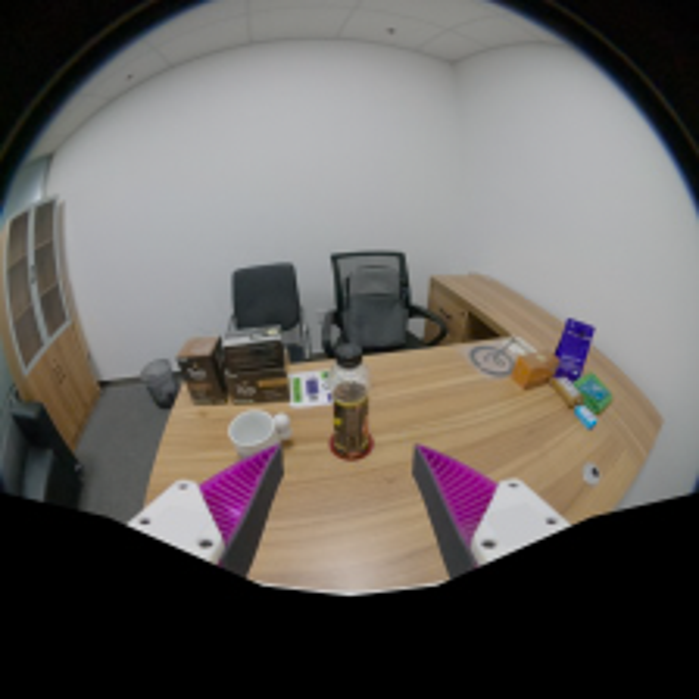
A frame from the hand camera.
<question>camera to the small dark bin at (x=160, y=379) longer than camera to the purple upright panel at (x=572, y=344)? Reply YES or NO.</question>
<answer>YES.</answer>
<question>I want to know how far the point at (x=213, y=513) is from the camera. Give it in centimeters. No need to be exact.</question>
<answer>8 centimeters.</answer>
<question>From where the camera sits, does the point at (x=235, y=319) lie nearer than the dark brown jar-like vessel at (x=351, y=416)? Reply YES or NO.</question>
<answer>NO.</answer>
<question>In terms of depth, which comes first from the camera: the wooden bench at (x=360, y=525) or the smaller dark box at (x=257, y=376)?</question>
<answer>The wooden bench.</answer>
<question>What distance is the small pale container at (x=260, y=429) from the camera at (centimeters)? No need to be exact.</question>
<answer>50 centimeters.</answer>
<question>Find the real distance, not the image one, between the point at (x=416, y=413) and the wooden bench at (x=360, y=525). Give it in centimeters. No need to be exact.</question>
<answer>30 centimeters.</answer>
